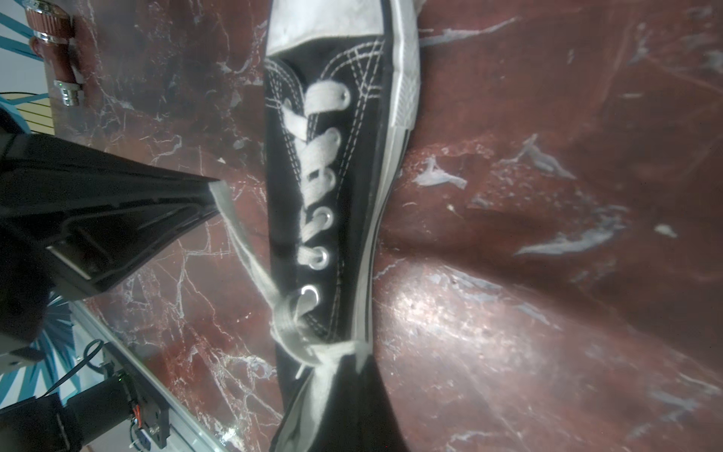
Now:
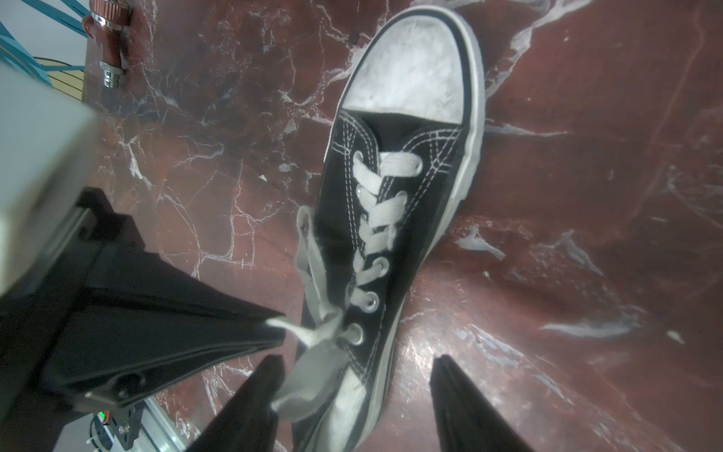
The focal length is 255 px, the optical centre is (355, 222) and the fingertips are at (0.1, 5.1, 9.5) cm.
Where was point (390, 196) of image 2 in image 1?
[316, 136]
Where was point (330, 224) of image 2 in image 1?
[280, 190]
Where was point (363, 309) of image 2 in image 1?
[313, 267]
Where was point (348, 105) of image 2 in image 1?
[269, 50]
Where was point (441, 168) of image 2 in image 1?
[370, 93]
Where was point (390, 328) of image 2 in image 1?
[356, 285]
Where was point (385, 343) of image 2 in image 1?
[355, 301]
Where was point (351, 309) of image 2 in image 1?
[300, 270]
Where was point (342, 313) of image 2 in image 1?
[295, 277]
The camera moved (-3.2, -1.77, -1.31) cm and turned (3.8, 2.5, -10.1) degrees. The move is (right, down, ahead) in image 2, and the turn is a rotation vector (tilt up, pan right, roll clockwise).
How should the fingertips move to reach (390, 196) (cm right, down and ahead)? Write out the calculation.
In image 1: (316, 136)
Lens distortion: small
Corrected for the turn = (316, 136) rotated by (-3.8, -2.5, 10.1) degrees = (320, 148)
Parallax in x = 320 - 390 = -70 px
Pixels from centre = 320 - 355 = -35 px
Depth = (focal length * move right - pixels from centre * move ahead) / parallax = (255 * (-3.2) - (-35) * (-1.31)) / (-70) = (-816 - 45.85) / (-70) = -861.85 / (-70) = 12.3 cm
Right of the camera = (x - centre x) * depth / focal length = (390 - 355) * 12.3 / 255 = 1.7 cm
Down from the camera = (y - centre y) * depth / focal length = (196 - 222) * 12.3 / 255 = -1.3 cm
From the fingertips = (right, down, depth) - fingertips = (1.7, -1.3, 12.3) - (0.1, 5.1, 9.5) = (1.6, -6.4, 2.8) cm
Between the fingers? no
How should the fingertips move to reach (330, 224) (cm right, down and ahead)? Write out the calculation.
In image 1: (280, 190)
Lens distortion: small
Corrected for the turn = (280, 190) rotated by (-3.8, -2.5, 10.1) degrees = (274, 193)
Parallax in x = 274 - 330 = -56 px
Pixels from centre = 274 - 355 = -81 px
Depth = (focal length * move right - pixels from centre * move ahead) / parallax = (255 * (-3.2) - (-81) * (-1.31)) / (-56) = (-816 - 106.11) / (-56) = -922.11 / (-56) = 16.5 cm
Right of the camera = (x - centre x) * depth / focal length = (330 - 355) * 16.5 / 255 = -1.6 cm
Down from the camera = (y - centre y) * depth / focal length = (224 - 222) * 16.5 / 255 = 0.1 cm
From the fingertips = (right, down, depth) - fingertips = (-1.6, 0.1, 16.5) - (0.1, 5.1, 9.5) = (-1.7, -5.0, 7.0) cm
Between the fingers? no
